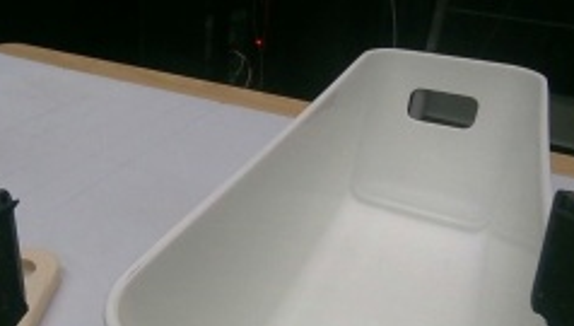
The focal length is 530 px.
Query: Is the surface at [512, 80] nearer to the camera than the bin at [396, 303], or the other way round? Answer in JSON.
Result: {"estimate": "bin at [396, 303]"}
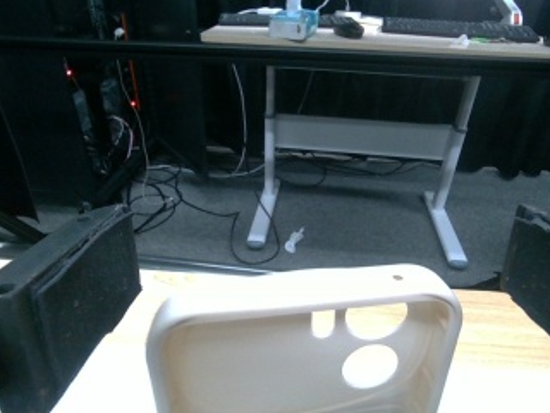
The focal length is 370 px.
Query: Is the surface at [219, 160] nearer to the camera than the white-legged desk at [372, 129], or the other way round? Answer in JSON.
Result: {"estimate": "white-legged desk at [372, 129]"}
